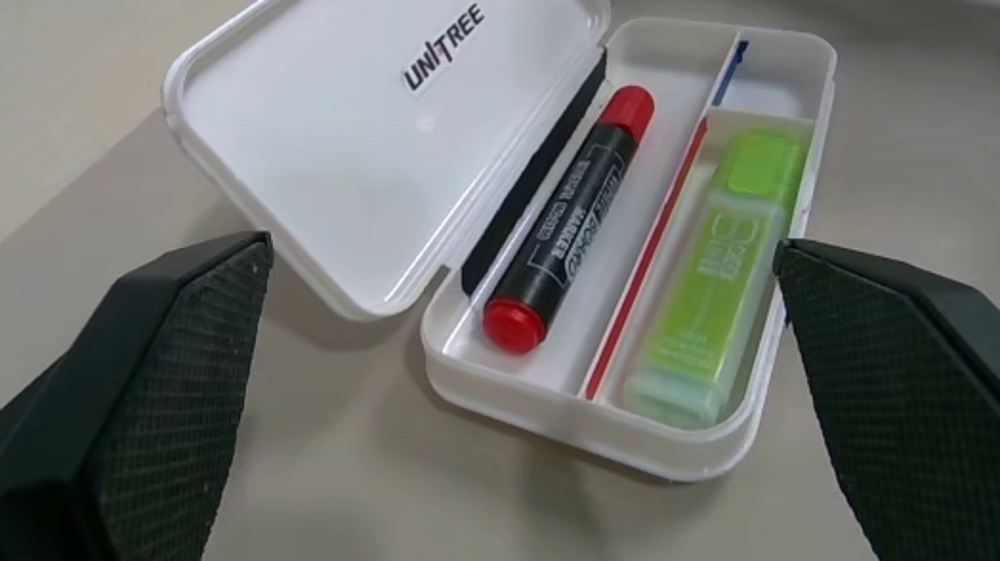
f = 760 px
the lime-green marker located at (716, 270) depth value: 21 centimeters
the red marker located at (571, 220) observed depth: 23 centimeters
distance from the red marker located at (571, 220) to the lime-green marker located at (716, 270): 5 centimeters
